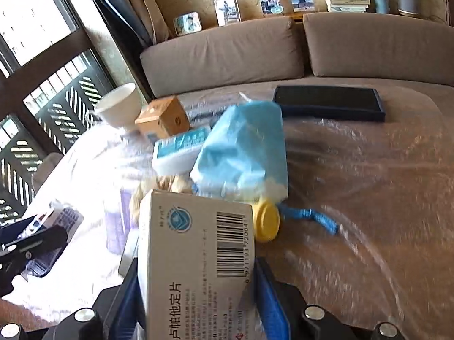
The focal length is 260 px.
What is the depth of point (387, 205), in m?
0.20
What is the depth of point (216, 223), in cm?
10.6
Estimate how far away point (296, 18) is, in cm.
103.4
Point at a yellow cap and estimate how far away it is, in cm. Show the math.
Pixel: (265, 213)
Edge pixels: (265, 199), (268, 242)
Apparent span = √((268 - 265)² + (242 - 199)²) = 43 px
Actual span ≈ 3.7 cm
Distance = focal length · actual span / apparent span = 260 · 3.7 / 43 = 22.4 cm
